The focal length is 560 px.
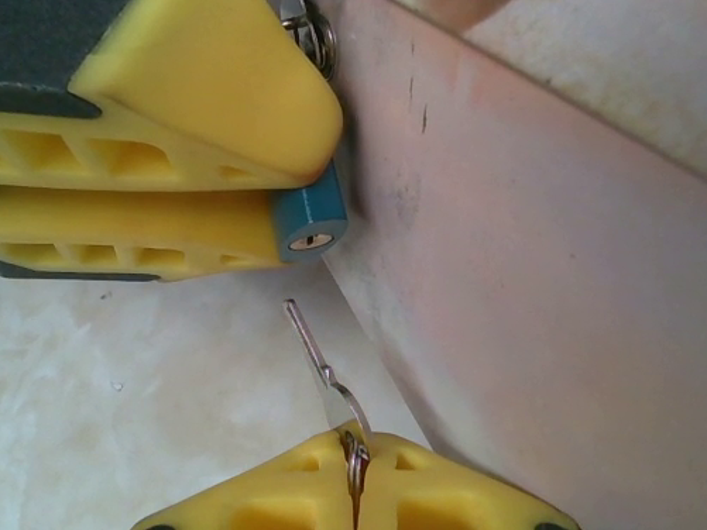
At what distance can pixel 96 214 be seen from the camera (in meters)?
0.101

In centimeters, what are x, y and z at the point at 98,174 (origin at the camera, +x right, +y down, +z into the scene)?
(-3.8, -1.4, 8.2)

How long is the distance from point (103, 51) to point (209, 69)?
0.014 metres

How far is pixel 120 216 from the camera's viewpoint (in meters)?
0.102

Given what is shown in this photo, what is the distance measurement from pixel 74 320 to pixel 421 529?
22.8 cm

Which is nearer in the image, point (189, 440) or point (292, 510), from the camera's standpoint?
point (292, 510)

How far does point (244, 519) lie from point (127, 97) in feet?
0.181

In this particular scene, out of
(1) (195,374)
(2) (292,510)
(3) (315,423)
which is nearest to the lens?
(2) (292,510)

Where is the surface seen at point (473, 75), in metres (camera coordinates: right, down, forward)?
(0.014, -0.022, 0.064)

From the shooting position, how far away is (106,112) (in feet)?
0.227

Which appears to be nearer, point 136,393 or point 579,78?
point 579,78

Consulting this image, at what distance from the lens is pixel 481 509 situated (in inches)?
2.72

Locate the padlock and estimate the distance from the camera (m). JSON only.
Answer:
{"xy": [311, 220], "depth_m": 0.093}

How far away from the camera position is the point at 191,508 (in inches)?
2.69

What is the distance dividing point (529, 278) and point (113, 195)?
77mm

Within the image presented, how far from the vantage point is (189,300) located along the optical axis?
24.0 centimetres

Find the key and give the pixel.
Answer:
(321, 362)

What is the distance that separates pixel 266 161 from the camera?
0.273 feet

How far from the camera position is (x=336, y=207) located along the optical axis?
3.76 inches
